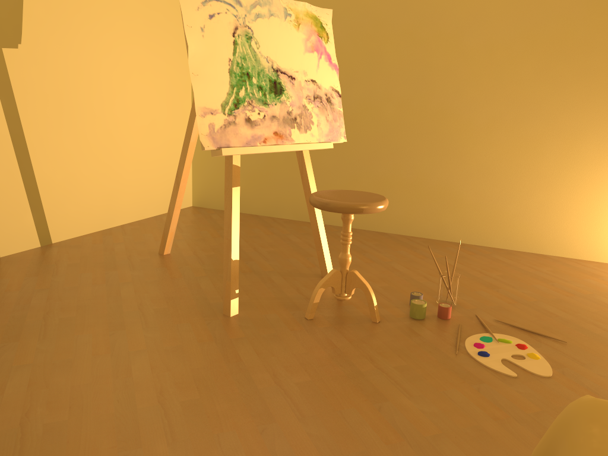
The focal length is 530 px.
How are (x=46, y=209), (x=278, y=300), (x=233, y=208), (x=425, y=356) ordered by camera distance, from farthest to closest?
(x=46, y=209) → (x=278, y=300) → (x=233, y=208) → (x=425, y=356)

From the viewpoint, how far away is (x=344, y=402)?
5.62 feet

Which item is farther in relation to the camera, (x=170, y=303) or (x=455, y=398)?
(x=170, y=303)

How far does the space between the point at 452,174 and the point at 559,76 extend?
2.98ft

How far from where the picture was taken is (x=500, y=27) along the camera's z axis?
3.44 metres

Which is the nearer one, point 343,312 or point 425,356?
point 425,356

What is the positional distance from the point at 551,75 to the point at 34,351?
3284 mm

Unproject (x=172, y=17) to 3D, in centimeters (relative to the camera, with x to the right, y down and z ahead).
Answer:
(-103, -165, 413)

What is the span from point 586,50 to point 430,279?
1.76 metres

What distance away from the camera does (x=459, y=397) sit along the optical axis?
1.77m

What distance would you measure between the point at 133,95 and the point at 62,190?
3.02ft

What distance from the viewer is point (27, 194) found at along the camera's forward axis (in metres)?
3.15

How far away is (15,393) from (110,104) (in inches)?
96.5

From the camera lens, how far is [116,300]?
2478 millimetres

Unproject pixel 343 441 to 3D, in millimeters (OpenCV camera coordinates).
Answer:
(113, 613, 1513)

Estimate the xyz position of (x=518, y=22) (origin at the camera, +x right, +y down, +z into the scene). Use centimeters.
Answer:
(138, -132, 339)

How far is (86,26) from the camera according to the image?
338 cm

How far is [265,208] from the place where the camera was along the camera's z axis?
4.41 m

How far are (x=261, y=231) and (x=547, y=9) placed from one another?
2.39 meters

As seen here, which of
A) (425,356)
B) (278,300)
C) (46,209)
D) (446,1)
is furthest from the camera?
(446,1)

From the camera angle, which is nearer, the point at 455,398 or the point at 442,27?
the point at 455,398

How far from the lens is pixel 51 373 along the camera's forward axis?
1.81 m

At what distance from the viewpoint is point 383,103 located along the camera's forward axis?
3845 mm
